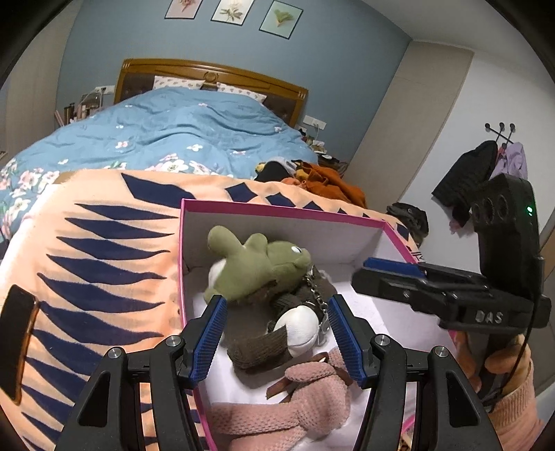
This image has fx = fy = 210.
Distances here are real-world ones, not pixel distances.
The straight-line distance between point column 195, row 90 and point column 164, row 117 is 0.55 m.
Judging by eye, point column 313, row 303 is 0.22 m from the camera.
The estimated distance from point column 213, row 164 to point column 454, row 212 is 1.53 m.
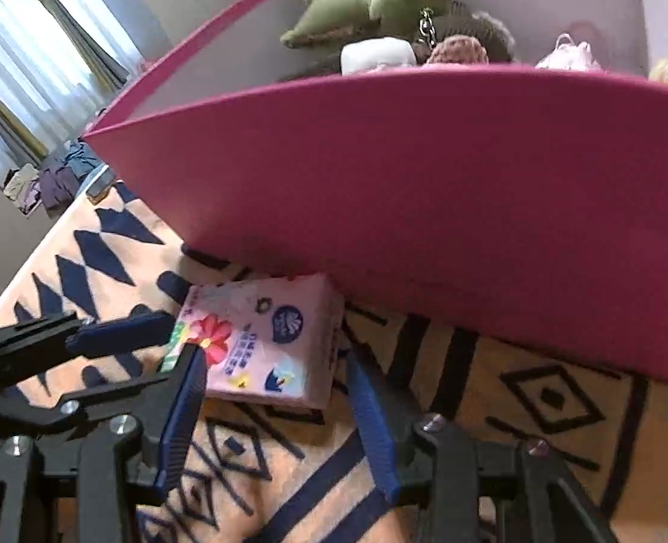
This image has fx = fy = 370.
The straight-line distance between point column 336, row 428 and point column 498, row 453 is 0.08 m.
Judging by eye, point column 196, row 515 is 0.12 m from the camera.
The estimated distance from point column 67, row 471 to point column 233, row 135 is 0.10 m.
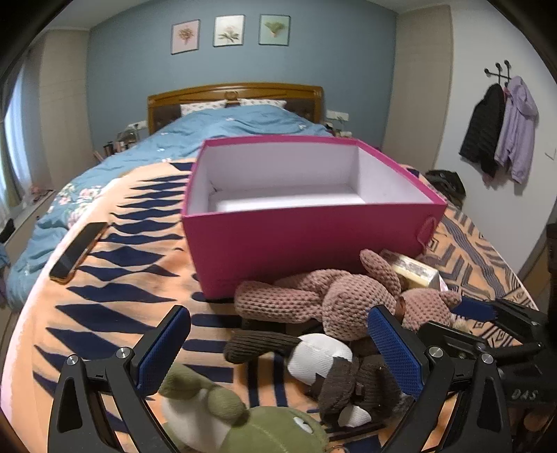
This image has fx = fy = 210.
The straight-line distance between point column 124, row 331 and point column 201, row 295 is 0.10 m.
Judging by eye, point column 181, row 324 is 0.10 m from the camera.
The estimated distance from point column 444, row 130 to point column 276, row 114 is 1.46 m.
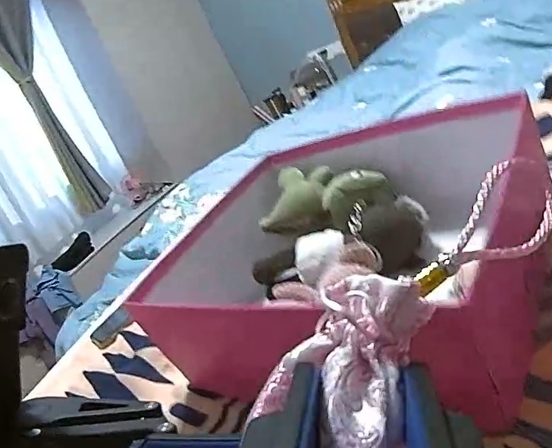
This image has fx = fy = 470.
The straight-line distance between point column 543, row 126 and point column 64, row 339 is 1.23 m.
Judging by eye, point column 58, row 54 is 2.65 m from the camera.
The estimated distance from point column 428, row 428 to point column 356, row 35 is 2.53 m.
